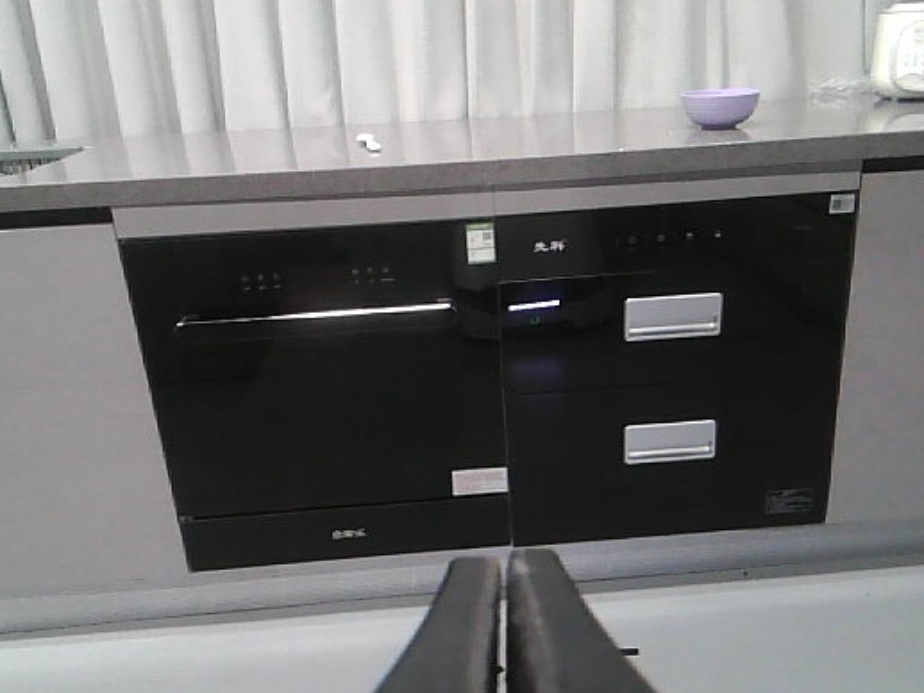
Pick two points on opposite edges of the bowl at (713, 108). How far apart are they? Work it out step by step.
Actual size ≈ 11.0 cm
Opposite edges: (685, 108), (753, 108)
Size in pixels = 753 − 685 = 68 px
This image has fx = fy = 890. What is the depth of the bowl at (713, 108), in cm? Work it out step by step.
Distance = focal length × actual size ÷ size in pixels = 890 × 11.0 ÷ 68 = 144.0 cm
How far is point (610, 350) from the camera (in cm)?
149.8
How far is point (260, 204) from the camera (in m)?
1.362
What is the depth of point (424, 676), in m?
0.086
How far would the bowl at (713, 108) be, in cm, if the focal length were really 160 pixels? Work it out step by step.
Distance = focal length × actual size ÷ size in pixels = 160 × 11.0 ÷ 68 = 25.9 cm
